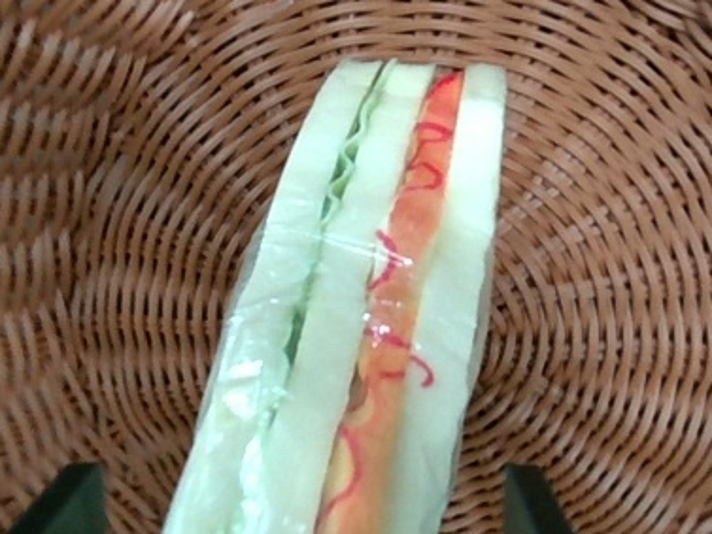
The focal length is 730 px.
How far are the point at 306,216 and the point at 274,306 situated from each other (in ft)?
0.080

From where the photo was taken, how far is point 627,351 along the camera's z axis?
8.61 inches

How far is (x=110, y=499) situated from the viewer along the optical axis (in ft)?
0.785

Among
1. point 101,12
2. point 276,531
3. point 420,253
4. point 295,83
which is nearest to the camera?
point 276,531

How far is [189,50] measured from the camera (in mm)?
214

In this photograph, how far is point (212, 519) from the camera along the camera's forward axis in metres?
0.129

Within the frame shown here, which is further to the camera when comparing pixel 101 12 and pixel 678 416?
pixel 678 416

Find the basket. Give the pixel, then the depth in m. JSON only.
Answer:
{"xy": [699, 163], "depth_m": 0.207}

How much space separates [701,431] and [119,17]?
0.680 ft

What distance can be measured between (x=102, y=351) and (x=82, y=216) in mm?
44

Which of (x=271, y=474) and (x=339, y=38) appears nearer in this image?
(x=271, y=474)

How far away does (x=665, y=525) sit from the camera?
0.228 metres

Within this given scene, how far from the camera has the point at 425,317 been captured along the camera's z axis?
0.488 ft

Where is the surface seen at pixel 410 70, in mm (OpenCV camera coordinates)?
(14, -51, 188)

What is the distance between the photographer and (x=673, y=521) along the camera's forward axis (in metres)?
0.227

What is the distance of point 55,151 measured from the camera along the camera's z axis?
214 millimetres

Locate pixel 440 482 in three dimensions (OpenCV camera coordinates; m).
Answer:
(0.016, 0.041, 0.139)
